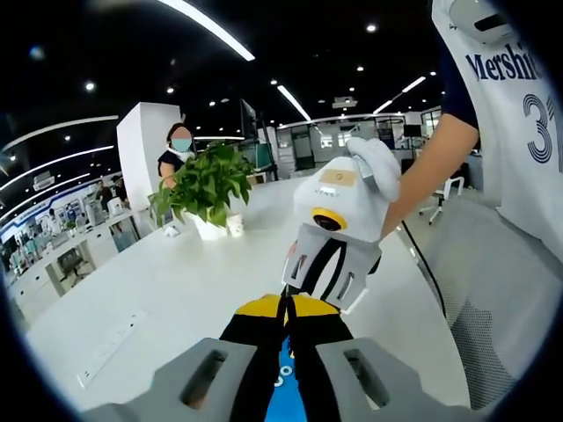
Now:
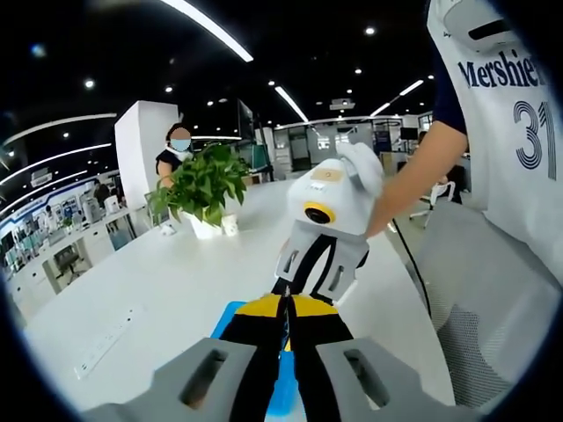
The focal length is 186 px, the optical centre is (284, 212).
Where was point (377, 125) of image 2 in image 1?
[380, 122]
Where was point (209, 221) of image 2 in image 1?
[214, 222]
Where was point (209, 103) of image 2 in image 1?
[211, 103]
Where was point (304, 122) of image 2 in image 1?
[307, 121]
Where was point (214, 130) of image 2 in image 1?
[217, 130]
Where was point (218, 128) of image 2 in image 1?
[221, 129]
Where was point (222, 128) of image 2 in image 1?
[224, 128]
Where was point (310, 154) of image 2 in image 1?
[314, 153]
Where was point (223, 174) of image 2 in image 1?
[228, 173]
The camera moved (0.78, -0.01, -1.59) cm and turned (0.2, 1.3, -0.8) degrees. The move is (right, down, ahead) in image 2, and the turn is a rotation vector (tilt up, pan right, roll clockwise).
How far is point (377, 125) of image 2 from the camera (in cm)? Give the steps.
Same point in image 1: (380, 122)
Lens distortion: too large to triangulate
Estimated depth ~ 469.8 cm
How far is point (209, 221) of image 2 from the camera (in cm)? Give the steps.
Same point in image 1: (214, 222)
Lens distortion: small
Corrected for the turn = (214, 222) rotated by (-0.2, -1.3, 0.8) degrees = (209, 222)
Shift in y = 222 - 221 = 1 px, too small to triangulate
Estimated depth ~ 58.4 cm
